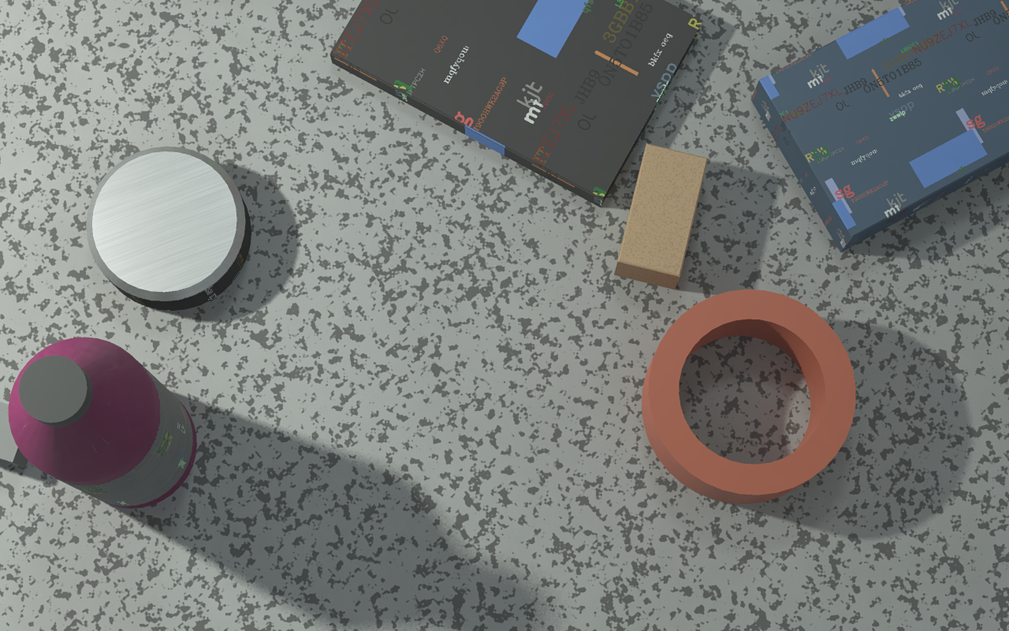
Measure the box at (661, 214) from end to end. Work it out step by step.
True size ≈ 7.2 cm
Edges: (645, 281), (677, 150)
Size in the image = √((677 − 645)² + (281 − 150)²) = 135 px
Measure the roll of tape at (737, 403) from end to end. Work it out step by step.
True size ≈ 11.3 cm
Edges: (660, 461), (833, 331)
Size in the image = √((833 − 660)² + (461 − 331)²) = 216 px
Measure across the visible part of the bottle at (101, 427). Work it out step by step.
True size ≈ 6.5 cm
Edges: (72, 486), (135, 360)
Size in the image = √((135 − 72)² + (486 − 360)²) = 141 px
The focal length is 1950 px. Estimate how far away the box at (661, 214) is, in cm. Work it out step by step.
Distance from the camera = focal length × true size / size in the image = 1950 × 7.2 / 135 = 104.0 cm
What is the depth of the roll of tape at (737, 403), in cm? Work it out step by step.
Distance from the camera = focal length × true size / size in the image = 1950 × 11.3 / 216 = 102.0 cm
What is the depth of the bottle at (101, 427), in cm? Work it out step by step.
Distance from the camera = focal length × true size / size in the image = 1950 × 6.5 / 141 = 89.9 cm
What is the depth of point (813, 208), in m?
1.08
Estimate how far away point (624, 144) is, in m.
1.06
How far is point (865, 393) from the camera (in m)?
1.06
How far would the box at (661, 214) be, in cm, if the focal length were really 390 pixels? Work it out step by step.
Distance from the camera = focal length × true size / size in the image = 390 × 7.2 / 135 = 20.8 cm
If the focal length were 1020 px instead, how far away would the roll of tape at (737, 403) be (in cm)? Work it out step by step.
Distance from the camera = focal length × true size / size in the image = 1020 × 11.3 / 216 = 53.4 cm
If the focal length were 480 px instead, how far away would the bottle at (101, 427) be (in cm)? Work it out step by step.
Distance from the camera = focal length × true size / size in the image = 480 × 6.5 / 141 = 22.1 cm
